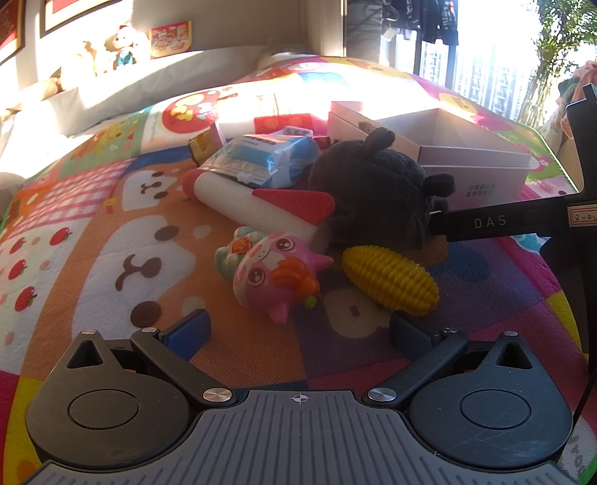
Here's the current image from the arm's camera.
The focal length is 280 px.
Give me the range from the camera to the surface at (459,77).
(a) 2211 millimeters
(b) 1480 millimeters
(a)
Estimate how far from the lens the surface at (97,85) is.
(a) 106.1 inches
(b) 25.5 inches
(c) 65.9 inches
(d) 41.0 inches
(d)
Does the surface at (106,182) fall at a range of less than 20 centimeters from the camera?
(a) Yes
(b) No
(b)
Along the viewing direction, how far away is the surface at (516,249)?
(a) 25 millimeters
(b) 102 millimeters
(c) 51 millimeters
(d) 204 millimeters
(d)
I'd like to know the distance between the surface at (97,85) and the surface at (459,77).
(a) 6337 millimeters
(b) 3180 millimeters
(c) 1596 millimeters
(b)
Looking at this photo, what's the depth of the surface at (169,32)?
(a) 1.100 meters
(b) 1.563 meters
(a)
